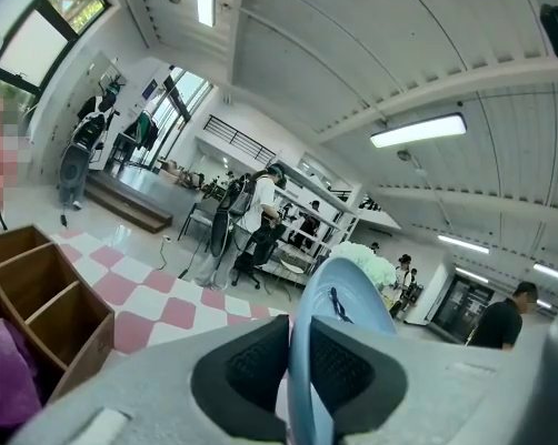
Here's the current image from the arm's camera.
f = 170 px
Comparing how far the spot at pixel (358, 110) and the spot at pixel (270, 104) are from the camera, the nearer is the spot at pixel (358, 110).
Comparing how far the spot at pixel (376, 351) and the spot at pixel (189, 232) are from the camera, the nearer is the spot at pixel (376, 351).
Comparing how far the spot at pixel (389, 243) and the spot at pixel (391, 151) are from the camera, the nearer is the spot at pixel (391, 151).
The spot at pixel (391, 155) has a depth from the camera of 2.34 metres.
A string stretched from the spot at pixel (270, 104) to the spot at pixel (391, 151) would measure 2.21 metres.
